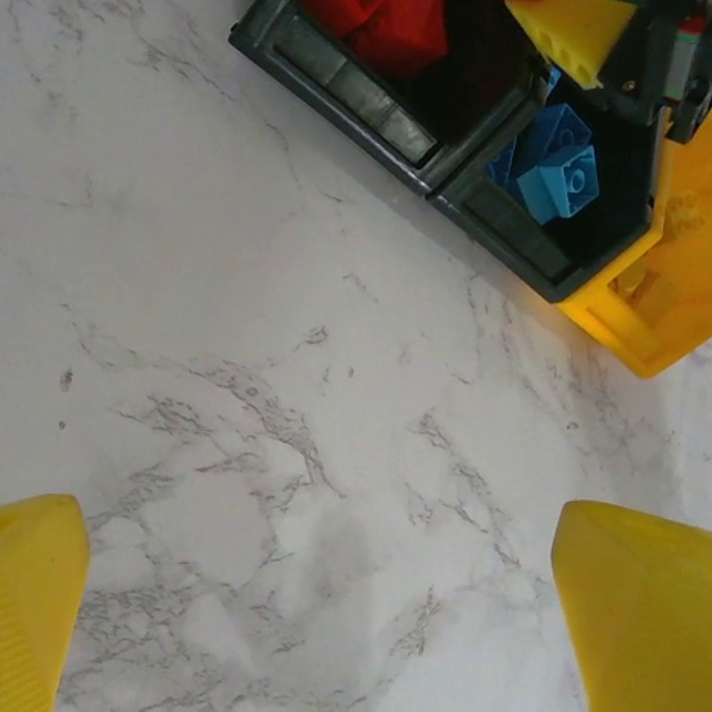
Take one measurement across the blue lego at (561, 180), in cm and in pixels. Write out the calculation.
Actual span ≈ 3.6 cm
Opposite edges: (547, 158), (579, 208)
Span in the image = √((579 - 547)² + (208 - 158)²) = 59 px
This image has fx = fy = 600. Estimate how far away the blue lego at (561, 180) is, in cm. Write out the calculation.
Depth = focal length · actual span / span in the image = 600 · 3.6 / 59 = 36.6 cm
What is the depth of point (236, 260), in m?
0.264
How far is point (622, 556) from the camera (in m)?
0.075
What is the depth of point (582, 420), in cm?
42.2
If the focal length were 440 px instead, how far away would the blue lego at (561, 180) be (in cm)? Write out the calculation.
Depth = focal length · actual span / span in the image = 440 · 3.6 / 59 = 26.8 cm
